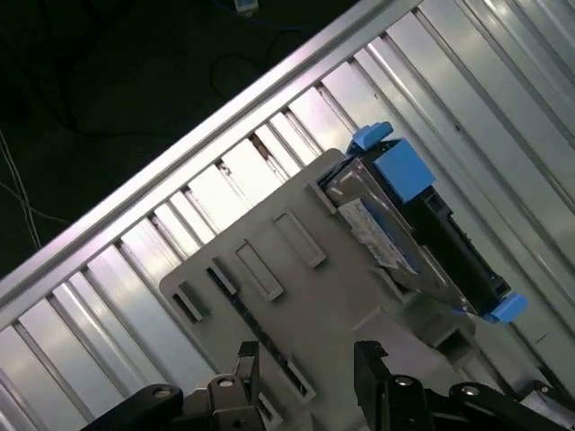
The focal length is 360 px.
**Question:** From where the camera stands, is the point at (x=278, y=161) or the disk @ (x=395, y=233) closer?
**Answer:** The disk @ (x=395, y=233).

**Question:** Give the depth of the fixture @ (x=270, y=296) relative to the camera.
**Answer:** 31.0 cm.

**Question:** What depth does the camera see the point at (x=248, y=410) at?
**Answer:** 9.6 cm.

**Question:** camera to the point at (x=447, y=16) distance pls
**Answer:** 33.9 cm.

**Question:** need distance the fixture @ (x=270, y=296) to the point at (x=336, y=244)
**Answer:** 7.5 cm.

**Question:** How far is the point at (x=171, y=209) from me, looking through this camera?
**Answer:** 33.2 cm.

